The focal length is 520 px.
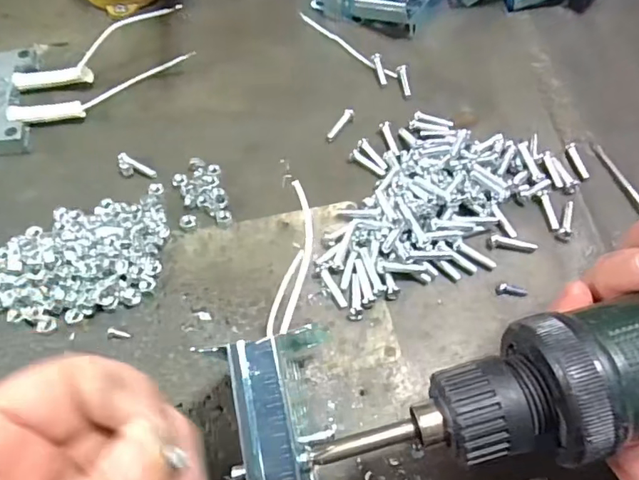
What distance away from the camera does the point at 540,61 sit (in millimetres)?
339

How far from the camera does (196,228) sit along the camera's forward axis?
0.884 ft

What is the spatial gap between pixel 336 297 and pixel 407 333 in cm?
3.7

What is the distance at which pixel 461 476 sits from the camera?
8.40 inches

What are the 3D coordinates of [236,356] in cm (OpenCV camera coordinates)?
(-2.4, 3.4, 15.1)

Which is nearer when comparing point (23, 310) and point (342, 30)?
point (23, 310)

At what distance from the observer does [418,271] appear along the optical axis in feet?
0.83

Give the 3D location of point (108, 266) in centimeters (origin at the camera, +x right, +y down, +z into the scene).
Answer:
(-10.2, 1.3, 25.0)

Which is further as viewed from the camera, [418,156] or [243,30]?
[243,30]

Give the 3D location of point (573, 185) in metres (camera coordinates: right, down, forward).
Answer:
(0.138, -0.030, 0.281)

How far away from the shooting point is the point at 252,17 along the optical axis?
1.184 ft

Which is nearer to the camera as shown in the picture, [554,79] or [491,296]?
[491,296]

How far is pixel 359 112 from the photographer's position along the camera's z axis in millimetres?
314

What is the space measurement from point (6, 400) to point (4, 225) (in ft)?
0.52

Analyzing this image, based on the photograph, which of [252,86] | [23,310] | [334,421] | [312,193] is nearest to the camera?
[334,421]

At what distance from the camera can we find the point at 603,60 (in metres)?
0.34

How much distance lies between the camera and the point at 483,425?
14.0cm

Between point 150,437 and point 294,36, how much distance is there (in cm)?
28.7

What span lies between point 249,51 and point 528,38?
190 millimetres

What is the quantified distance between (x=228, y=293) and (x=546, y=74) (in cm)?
24.6

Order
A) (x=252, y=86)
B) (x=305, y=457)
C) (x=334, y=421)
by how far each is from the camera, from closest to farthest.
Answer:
(x=305, y=457), (x=334, y=421), (x=252, y=86)

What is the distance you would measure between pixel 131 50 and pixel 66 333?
0.19m

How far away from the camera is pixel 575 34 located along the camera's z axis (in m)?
0.35
